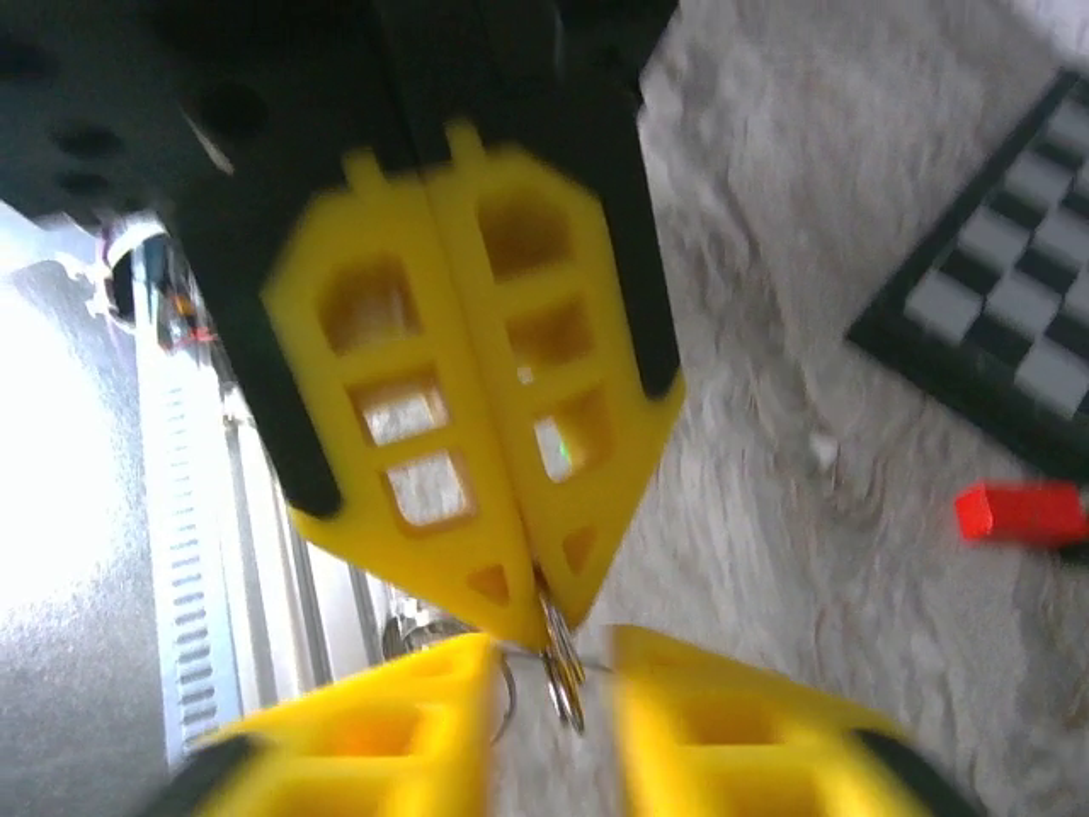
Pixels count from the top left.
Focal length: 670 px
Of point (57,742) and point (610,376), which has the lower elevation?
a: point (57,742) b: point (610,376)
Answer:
a: point (57,742)
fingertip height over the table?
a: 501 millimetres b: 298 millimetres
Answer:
b: 298 millimetres
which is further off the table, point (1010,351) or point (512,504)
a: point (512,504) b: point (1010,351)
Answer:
a: point (512,504)
